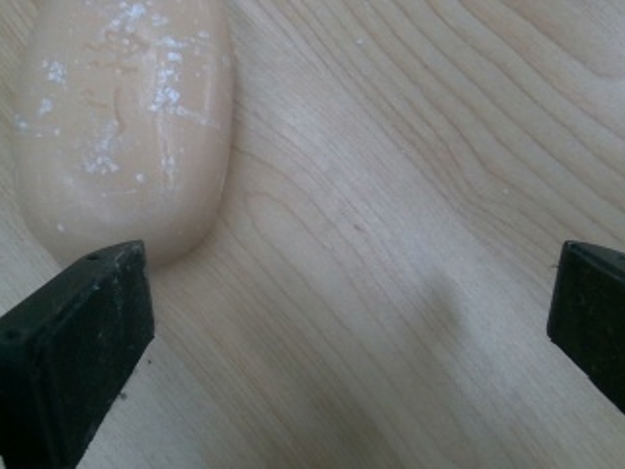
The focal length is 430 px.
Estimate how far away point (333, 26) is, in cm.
14.3
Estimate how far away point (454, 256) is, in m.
0.131
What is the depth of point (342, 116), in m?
0.138
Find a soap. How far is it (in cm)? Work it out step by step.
Position in the image: (125, 98)
Edges: (14, 131), (229, 131)
Apparent size = 229 - 14 = 215 px
Real size ≈ 5.4 cm
Distance from the camera = focal length * real size / apparent size = 430 * 5.4 / 215 = 10.8 cm
